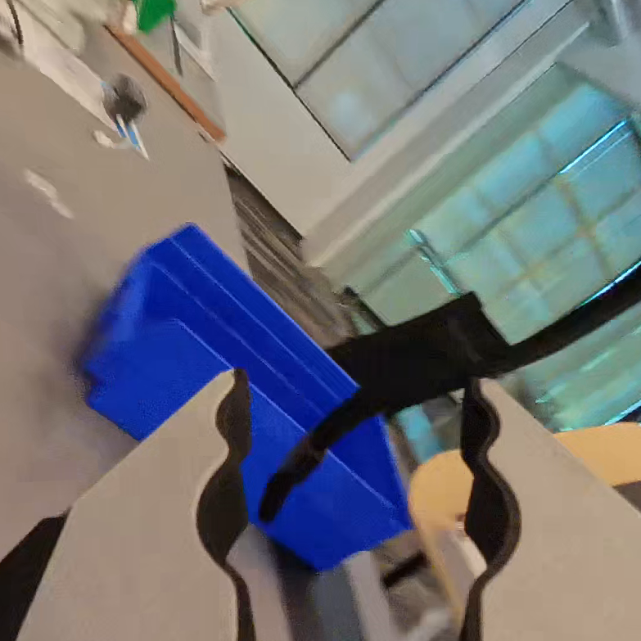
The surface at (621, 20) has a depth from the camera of 4761 millimeters.
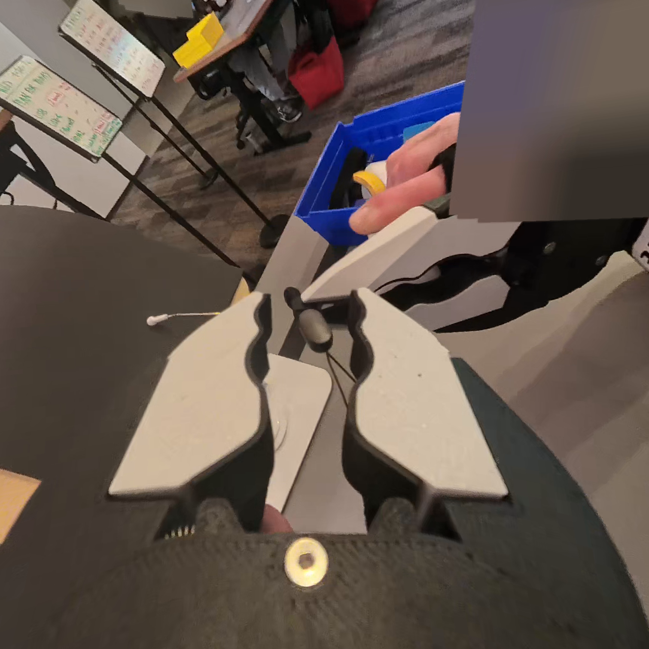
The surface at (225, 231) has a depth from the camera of 2444 millimeters.
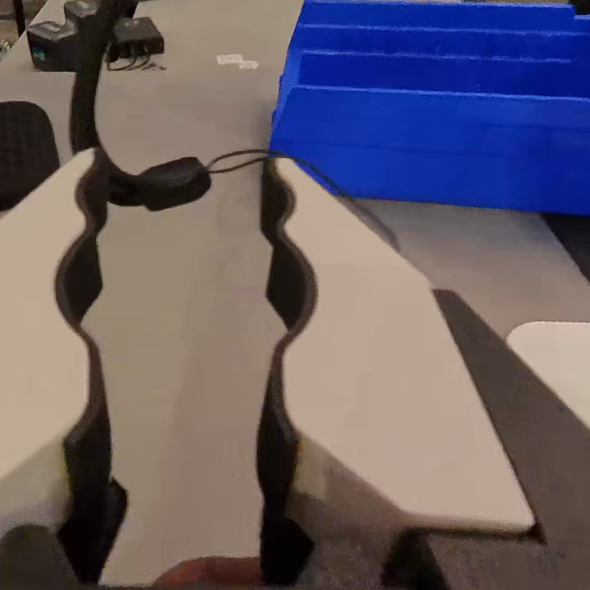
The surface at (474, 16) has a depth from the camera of 593 millimeters.
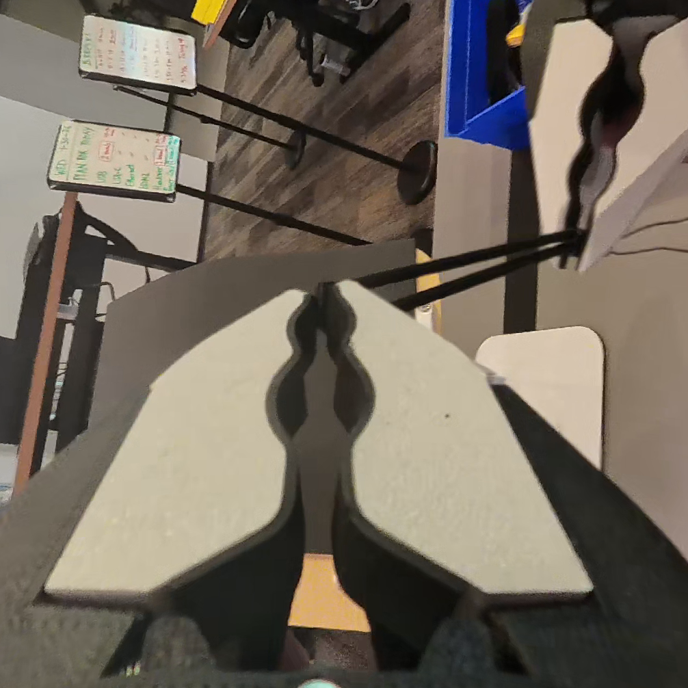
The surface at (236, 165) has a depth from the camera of 4371 millimeters.
